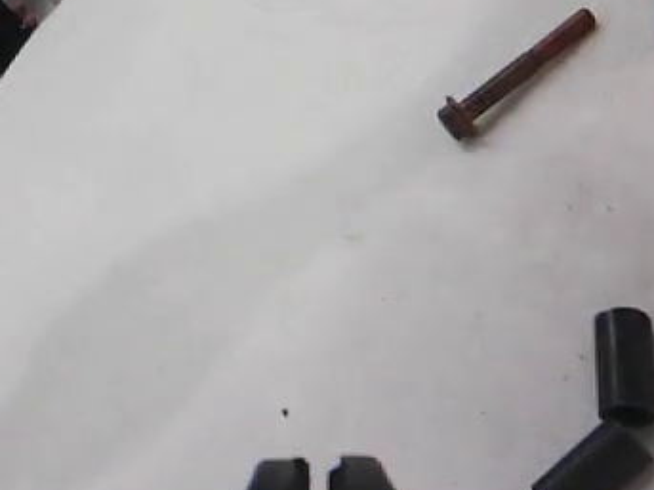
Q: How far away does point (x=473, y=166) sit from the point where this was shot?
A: About 38.6 cm from the camera.
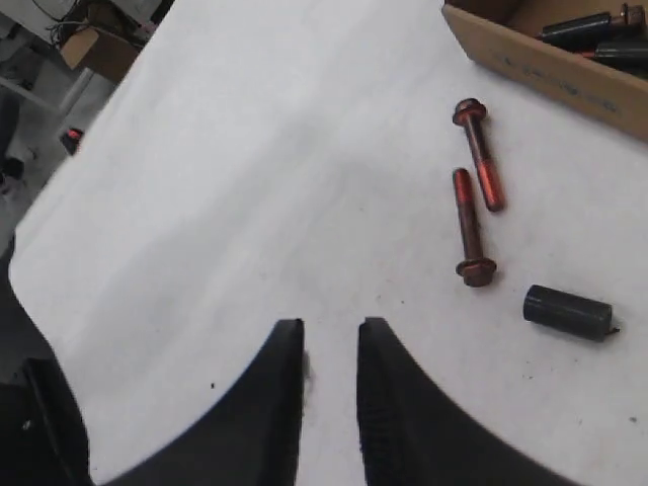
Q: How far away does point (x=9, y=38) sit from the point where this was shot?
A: About 307.4 cm from the camera.
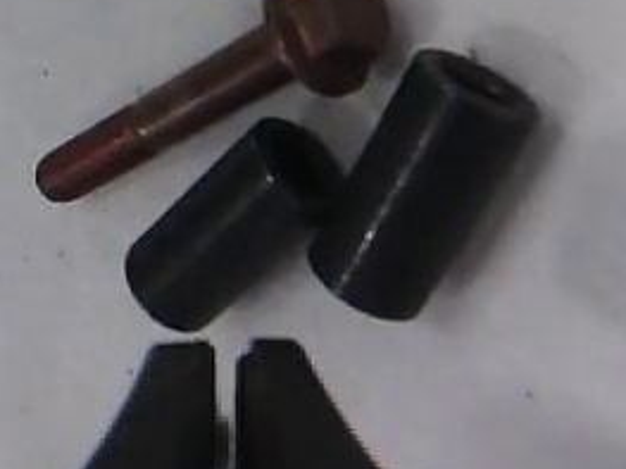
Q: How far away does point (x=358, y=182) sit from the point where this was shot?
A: About 15.8 cm from the camera.
